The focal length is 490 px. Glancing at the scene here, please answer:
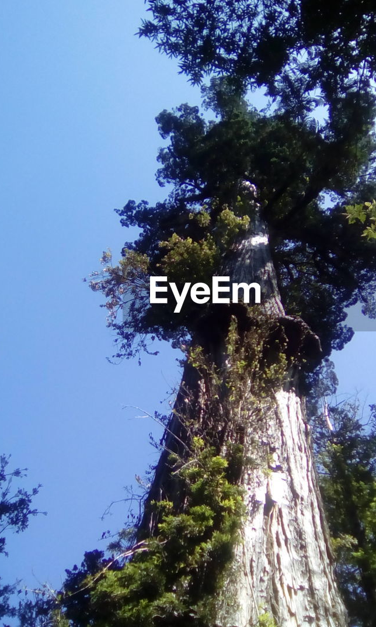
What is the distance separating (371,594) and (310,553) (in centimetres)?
220

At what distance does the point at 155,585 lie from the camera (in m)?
3.11

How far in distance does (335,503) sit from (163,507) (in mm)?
3594

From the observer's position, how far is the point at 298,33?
23.3 feet

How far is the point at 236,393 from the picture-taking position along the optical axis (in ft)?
14.6

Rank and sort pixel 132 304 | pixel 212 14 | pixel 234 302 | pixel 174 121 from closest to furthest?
pixel 234 302 < pixel 212 14 < pixel 132 304 < pixel 174 121

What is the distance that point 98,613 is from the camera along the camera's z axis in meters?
3.25

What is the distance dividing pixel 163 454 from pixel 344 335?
7.56 meters

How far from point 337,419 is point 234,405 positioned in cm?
526

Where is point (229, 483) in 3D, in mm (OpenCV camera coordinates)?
(320, 1300, 3799)

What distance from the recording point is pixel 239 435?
417 cm

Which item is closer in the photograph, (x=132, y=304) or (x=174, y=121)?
(x=132, y=304)

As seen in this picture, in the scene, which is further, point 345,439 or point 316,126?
point 316,126

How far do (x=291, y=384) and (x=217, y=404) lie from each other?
4.46 ft

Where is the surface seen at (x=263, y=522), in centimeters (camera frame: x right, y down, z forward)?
(59, 165, 394)

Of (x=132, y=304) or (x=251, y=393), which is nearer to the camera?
(x=251, y=393)

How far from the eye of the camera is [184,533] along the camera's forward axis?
3.34m

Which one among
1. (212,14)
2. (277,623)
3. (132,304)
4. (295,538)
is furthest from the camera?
(132,304)

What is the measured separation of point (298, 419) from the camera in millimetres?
5173

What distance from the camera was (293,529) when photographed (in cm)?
403

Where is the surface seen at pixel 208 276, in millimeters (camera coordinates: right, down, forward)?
(301, -544, 7039)

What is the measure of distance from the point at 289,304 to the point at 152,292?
279 centimetres

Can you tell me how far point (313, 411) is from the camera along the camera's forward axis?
10424 millimetres
